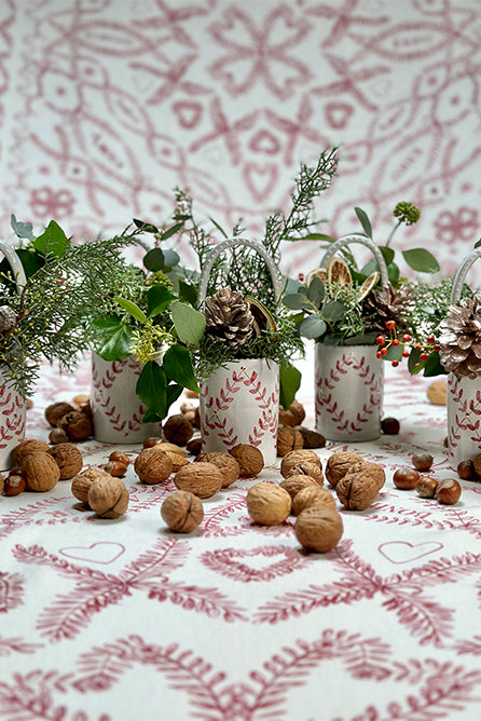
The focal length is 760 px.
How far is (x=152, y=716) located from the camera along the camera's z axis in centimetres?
58

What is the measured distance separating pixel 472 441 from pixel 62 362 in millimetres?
637

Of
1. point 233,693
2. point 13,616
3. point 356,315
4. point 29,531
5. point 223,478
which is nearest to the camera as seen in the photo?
point 233,693

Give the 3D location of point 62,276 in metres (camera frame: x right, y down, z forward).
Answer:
(-0.27, -0.13, 1.14)

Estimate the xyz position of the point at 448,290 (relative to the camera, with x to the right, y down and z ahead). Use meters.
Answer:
(0.35, -0.12, 1.28)

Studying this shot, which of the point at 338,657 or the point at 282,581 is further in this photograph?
the point at 282,581

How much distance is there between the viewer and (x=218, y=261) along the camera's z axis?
4.23ft

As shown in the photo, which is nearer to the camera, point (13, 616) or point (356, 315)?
point (13, 616)

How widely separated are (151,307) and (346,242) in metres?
0.37

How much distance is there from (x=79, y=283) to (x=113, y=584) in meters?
0.53

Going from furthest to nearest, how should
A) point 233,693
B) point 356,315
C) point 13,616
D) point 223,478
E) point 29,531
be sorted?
point 356,315 → point 223,478 → point 29,531 → point 13,616 → point 233,693

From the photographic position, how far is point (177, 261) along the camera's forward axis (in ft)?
4.51

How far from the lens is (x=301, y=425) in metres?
1.52

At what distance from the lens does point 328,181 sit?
1.29 meters

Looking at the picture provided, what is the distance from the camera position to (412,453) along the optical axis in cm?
131

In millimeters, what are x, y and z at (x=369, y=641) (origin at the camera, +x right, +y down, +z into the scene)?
(115, 251, 676)

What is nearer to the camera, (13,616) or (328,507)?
(13,616)

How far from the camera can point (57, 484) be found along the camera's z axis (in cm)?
114

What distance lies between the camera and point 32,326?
1.12 meters

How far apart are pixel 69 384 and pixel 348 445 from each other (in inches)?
34.7

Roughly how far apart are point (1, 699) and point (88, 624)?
0.39 ft

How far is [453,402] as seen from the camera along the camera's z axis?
3.82 feet

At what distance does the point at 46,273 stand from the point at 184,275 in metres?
0.34
